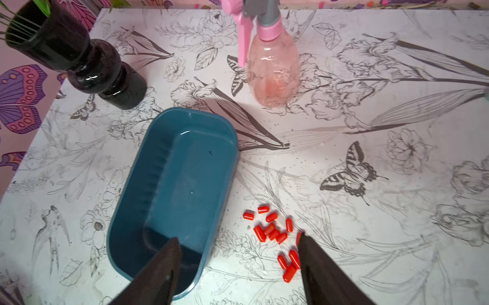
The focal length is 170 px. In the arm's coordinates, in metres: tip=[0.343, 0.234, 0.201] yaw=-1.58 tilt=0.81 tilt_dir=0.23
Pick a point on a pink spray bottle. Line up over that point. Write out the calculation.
Pink spray bottle: at (273, 74)
Going straight down, the gripper lands at: (268, 223)
Gap right in the picture ~ 0.020 m
Gap up in the picture ~ 0.191 m
Picture right, in the arm's axes = (cos(yaw), sin(yaw)) = (cos(-1.58), sin(-1.58)) = (-0.009, -1.000)
Picture up, in the arm's axes = (-sin(yaw), cos(yaw)) = (1.000, -0.009)
Move = gap right * picture right + gap up * picture up = 0.020 * (-0.009, -1.000) + 0.191 * (1.000, -0.009) = (0.191, -0.022) m
Target = tip + move = (0.343, 0.234) + (0.191, -0.022) = (0.534, 0.212) m
Length of the move = sqrt(0.191**2 + (-0.022)**2) = 0.192 m
Lined up before the move (within 0.02 m)? 0.192 >= 0.02, so no
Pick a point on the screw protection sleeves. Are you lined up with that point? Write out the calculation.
Screw protection sleeves: at (274, 234)
Going straight down, the gripper lands at: (268, 223)
Gap right in the picture ~ 0.007 m
Gap up in the picture ~ -0.014 m
Picture right, in the arm's axes = (cos(yaw), sin(yaw)) = (cos(-1.58), sin(-1.58)) = (-0.009, -1.000)
Picture up, in the arm's axes = (-sin(yaw), cos(yaw)) = (1.000, -0.009)
Move = gap right * picture right + gap up * picture up = 0.007 * (-0.009, -1.000) + (-0.014) * (1.000, -0.009) = (-0.014, -0.007) m
Target = tip + move = (0.343, 0.234) + (-0.014, -0.007) = (0.329, 0.227) m
Length of the move = sqrt((-0.014)**2 + (-0.007)**2) = 0.016 m
Lined up (within 0.02 m)? 0.016 < 0.02, so yes
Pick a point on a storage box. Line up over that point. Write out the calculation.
Storage box: at (185, 171)
Going straight down, the gripper lands at: (268, 223)
Gap right in the picture ~ -0.155 m
Gap up in the picture ~ 0.083 m
Picture right, in the arm's axes = (cos(yaw), sin(yaw)) = (cos(-1.58), sin(-1.58)) = (-0.009, -1.000)
Picture up, in the arm's axes = (-sin(yaw), cos(yaw)) = (1.000, -0.009)
Move = gap right * picture right + gap up * picture up = -0.155 * (-0.009, -1.000) + 0.083 * (1.000, -0.009) = (0.084, 0.154) m
Target = tip + move = (0.343, 0.234) + (0.084, 0.154) = (0.427, 0.388) m
Length of the move = sqrt(0.084**2 + 0.154**2) = 0.175 m
Lined up before the move (within 0.02 m)? 0.175 >= 0.02, so no
